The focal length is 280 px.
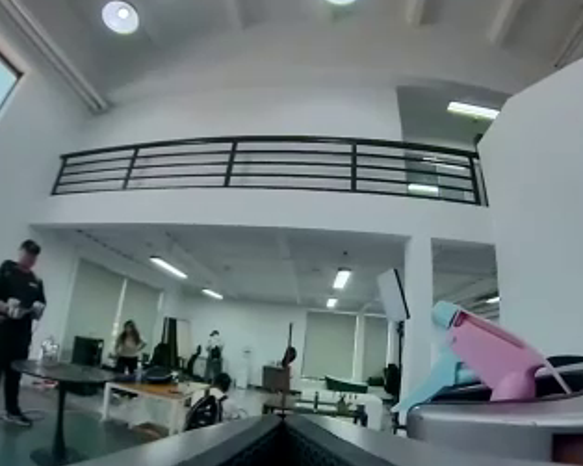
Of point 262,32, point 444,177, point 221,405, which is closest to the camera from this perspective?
point 221,405

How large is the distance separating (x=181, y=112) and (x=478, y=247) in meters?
3.710

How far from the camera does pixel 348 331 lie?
5.849m

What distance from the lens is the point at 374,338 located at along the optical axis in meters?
5.669

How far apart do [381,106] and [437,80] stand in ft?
2.772

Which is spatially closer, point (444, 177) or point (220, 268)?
point (444, 177)

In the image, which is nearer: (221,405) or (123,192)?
(221,405)

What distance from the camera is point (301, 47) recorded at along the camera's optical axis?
135.34 inches

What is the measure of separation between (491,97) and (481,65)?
464mm

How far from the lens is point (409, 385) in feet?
6.056

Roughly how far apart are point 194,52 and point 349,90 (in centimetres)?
225.4

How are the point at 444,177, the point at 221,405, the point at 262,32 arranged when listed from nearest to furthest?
1. the point at 221,405
2. the point at 444,177
3. the point at 262,32

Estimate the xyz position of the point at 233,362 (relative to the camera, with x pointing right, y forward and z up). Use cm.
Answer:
(-133.6, 583.2, -294.2)

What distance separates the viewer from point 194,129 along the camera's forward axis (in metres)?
3.263

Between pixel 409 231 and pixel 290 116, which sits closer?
pixel 409 231

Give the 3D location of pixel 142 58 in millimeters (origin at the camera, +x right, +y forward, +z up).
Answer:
(-2231, 3745, 2755)

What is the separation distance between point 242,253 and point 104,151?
88.93 inches

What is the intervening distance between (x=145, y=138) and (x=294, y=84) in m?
1.987

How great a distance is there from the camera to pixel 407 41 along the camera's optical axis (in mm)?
3356

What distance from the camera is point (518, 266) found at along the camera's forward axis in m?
1.926

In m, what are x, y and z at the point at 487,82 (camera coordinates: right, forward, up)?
(2.481, 3.069, 2.002)

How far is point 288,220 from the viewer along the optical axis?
2489 millimetres

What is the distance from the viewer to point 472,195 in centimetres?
277.5
